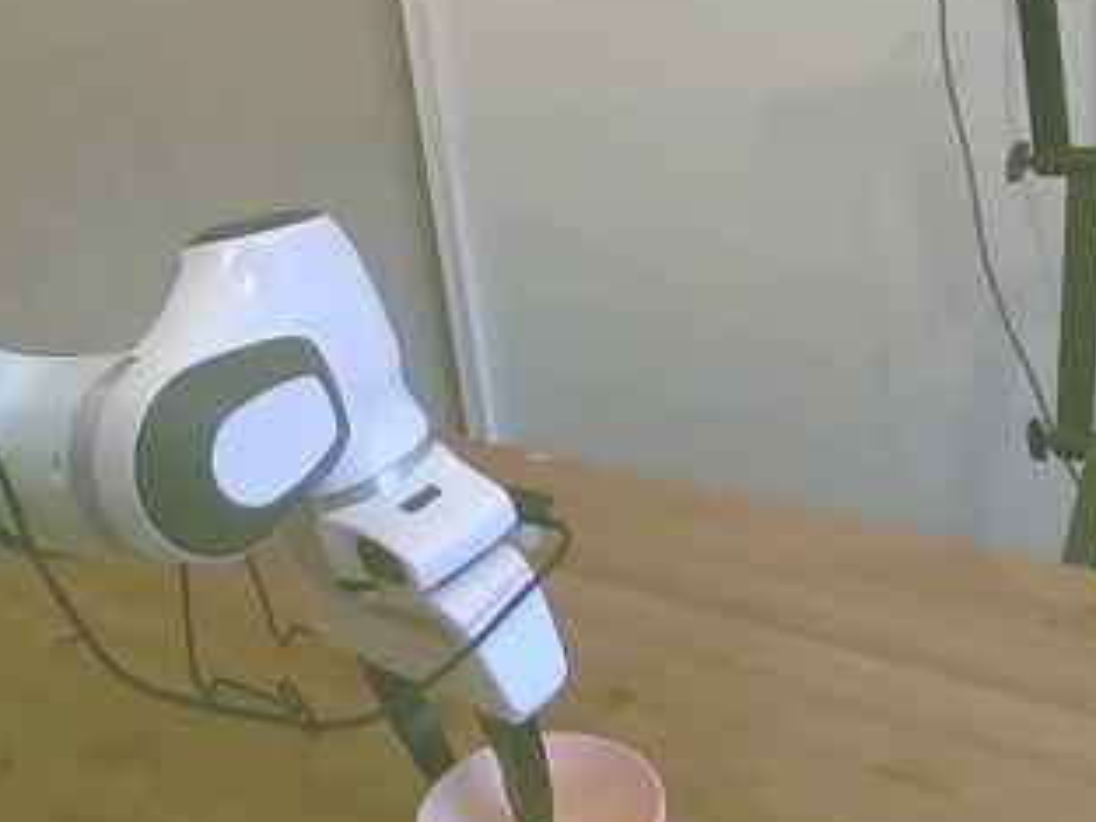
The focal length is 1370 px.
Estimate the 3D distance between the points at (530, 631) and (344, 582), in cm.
10.5
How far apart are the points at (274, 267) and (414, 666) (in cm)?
22.6
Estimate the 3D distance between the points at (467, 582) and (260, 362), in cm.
14.2
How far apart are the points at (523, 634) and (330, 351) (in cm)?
15.9
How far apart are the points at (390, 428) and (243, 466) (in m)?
0.10
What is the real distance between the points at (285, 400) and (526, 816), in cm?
26.9
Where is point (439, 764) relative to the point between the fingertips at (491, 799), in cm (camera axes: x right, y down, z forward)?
-3.0, -0.9, 2.7
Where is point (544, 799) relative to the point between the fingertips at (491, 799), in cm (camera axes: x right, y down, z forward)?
2.8, -1.6, -4.1
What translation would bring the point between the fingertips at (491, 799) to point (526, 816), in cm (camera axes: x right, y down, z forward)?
1.9, -1.0, -4.8
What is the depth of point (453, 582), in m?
0.63
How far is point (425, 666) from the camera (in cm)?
69.2
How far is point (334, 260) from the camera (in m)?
0.65
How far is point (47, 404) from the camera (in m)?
0.61
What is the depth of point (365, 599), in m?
0.72
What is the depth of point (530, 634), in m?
0.64
